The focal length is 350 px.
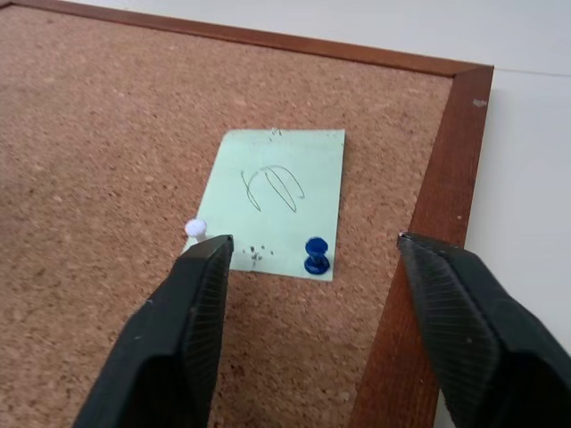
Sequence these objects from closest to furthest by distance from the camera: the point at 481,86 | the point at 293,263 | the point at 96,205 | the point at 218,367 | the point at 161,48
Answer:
the point at 218,367
the point at 293,263
the point at 96,205
the point at 481,86
the point at 161,48

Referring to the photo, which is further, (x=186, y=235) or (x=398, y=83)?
(x=398, y=83)

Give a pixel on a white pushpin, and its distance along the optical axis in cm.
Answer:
[194,230], 10.9 cm

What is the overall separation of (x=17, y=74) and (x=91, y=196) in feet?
0.45

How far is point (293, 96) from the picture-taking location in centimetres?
17.9

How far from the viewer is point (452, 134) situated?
0.15 meters

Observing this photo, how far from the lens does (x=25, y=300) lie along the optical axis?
108 mm

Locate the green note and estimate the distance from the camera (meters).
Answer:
(284,201), 0.130 meters

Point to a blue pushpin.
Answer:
(317, 254)

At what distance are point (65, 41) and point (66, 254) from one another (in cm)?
19.5

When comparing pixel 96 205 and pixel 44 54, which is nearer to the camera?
pixel 96 205

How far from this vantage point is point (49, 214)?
0.433 ft

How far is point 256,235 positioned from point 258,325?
0.105 feet

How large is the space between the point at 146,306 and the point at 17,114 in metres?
0.17

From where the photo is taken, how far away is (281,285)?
0.11 meters

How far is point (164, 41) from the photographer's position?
23.3 centimetres

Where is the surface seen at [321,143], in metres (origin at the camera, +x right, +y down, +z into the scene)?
(0.017, -0.030, 0.150)

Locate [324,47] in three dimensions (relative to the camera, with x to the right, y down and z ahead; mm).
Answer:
(26, -101, 211)

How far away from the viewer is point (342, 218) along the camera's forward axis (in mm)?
125

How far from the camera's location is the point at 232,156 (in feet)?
0.49
